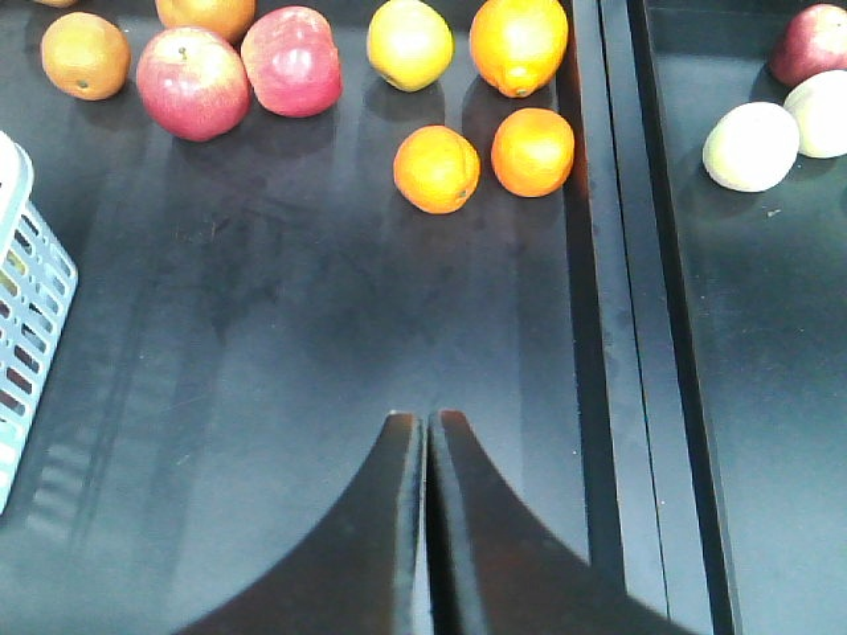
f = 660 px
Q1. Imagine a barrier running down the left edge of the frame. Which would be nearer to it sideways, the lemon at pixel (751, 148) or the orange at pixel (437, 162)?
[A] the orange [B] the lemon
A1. [A] the orange

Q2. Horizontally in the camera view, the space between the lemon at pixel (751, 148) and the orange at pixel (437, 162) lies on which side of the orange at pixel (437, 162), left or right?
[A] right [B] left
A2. [A] right

